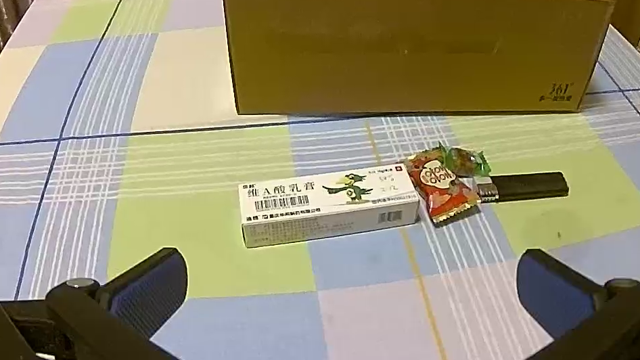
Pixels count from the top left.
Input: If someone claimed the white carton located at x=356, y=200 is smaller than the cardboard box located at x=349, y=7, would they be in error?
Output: No.
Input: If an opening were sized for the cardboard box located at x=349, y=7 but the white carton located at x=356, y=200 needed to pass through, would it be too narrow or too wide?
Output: Too wide.
